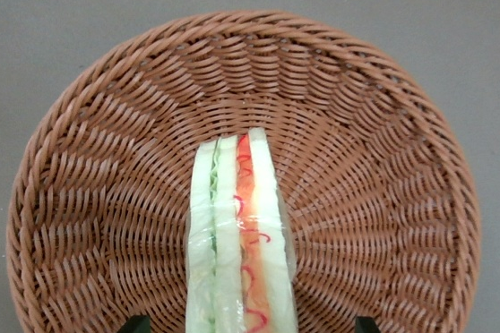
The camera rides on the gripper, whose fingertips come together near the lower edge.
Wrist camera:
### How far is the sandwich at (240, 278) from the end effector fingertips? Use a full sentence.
The sandwich at (240, 278) lies roughly 2.3 centimeters from the fingertips.

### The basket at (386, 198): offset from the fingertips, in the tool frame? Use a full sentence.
In the end effector's own frame, reaching the basket at (386, 198) takes a move of 9.0 centimeters right, 4.6 centimeters up and 10.1 centimeters forward.

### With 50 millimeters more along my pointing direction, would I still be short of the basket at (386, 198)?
Yes.

